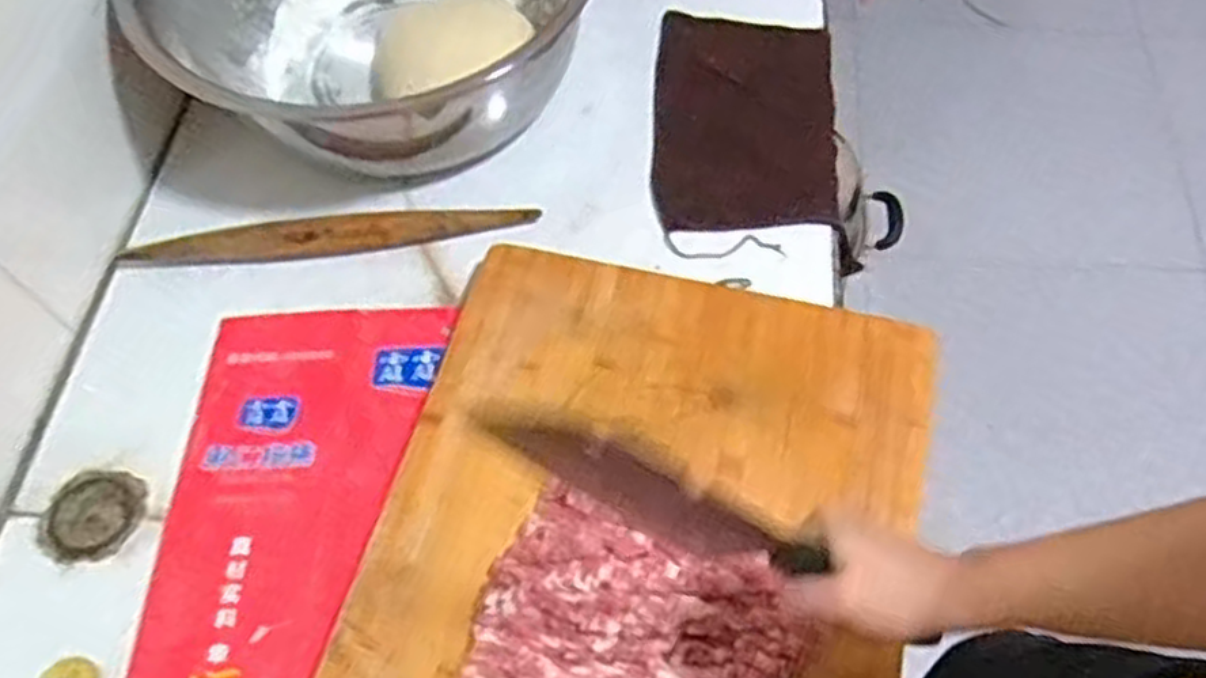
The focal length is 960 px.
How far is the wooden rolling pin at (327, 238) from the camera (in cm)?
80.9
